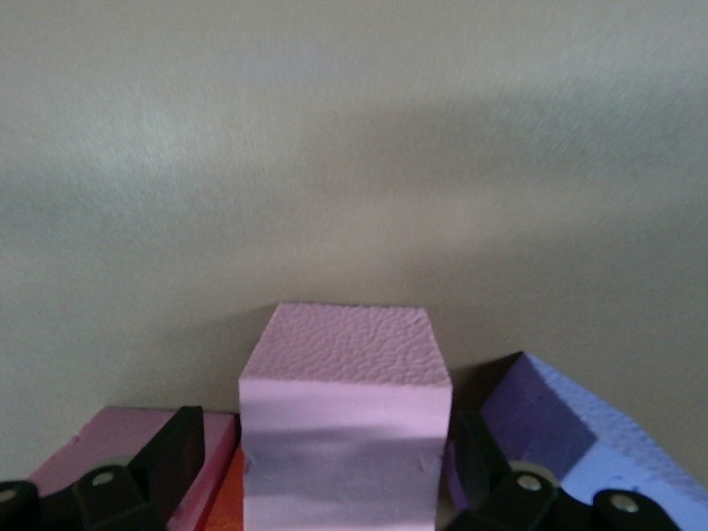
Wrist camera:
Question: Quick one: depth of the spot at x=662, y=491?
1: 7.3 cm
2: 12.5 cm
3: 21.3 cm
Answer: 2: 12.5 cm

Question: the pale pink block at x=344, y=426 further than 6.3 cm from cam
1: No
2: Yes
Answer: 2: Yes

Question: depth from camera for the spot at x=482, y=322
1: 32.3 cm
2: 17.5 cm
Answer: 2: 17.5 cm

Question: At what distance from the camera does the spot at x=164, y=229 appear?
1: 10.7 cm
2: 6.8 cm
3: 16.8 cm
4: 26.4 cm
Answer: 3: 16.8 cm

